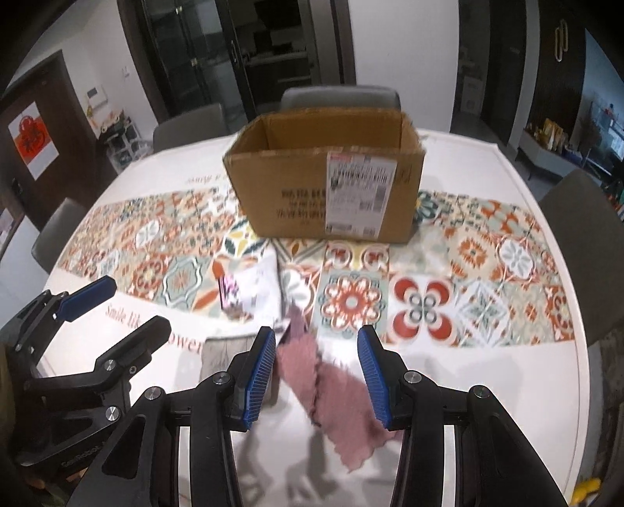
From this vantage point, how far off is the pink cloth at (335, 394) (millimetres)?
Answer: 225 millimetres or so.
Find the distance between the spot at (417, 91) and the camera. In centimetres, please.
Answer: The spot at (417, 91) sits about 101.4 centimetres away.
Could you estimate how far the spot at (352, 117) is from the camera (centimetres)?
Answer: It's 31.4 centimetres away.
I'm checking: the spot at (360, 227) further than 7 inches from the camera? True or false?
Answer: True.
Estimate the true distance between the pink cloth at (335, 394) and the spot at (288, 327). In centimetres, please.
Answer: Best guess: 9.5 centimetres.
